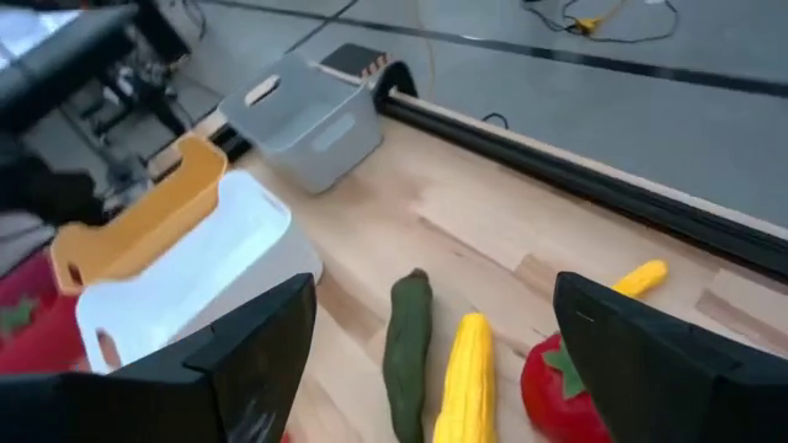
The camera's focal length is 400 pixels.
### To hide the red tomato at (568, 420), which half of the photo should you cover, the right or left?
right

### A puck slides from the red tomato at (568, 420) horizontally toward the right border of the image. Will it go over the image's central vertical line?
no

